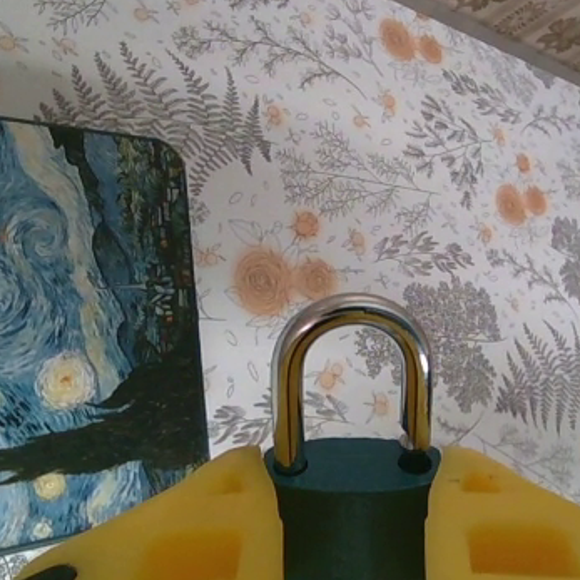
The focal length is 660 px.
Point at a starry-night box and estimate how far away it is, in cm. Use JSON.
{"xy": [17, 333], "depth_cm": 26.0}
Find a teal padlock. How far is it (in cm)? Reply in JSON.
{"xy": [353, 525], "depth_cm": 8.2}
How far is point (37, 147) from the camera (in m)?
0.283
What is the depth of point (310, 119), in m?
0.489
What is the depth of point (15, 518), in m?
0.244
